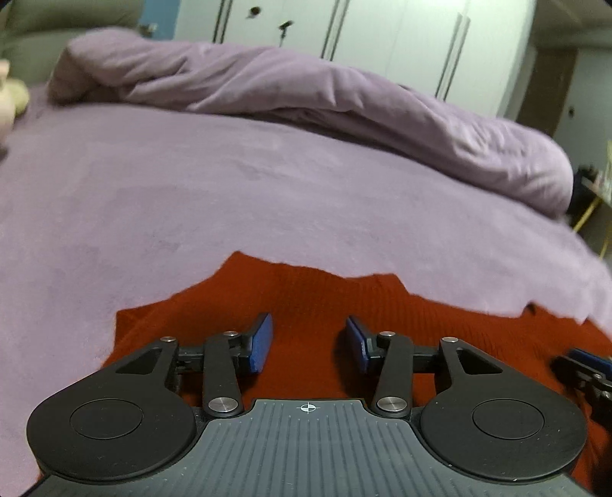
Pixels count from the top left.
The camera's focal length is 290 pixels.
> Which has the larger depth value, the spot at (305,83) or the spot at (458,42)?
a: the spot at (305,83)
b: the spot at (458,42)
b: the spot at (458,42)
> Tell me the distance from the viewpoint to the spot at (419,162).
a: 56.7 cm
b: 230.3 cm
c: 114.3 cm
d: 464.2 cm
a: 56.7 cm
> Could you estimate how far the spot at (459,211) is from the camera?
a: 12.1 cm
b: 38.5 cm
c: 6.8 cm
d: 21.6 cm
b: 38.5 cm
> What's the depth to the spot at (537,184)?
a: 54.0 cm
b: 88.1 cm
a: 54.0 cm
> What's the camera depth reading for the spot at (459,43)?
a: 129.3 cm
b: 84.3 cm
a: 129.3 cm
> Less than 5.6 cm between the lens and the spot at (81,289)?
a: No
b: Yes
a: No
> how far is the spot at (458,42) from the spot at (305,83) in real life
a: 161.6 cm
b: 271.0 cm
a: 161.6 cm
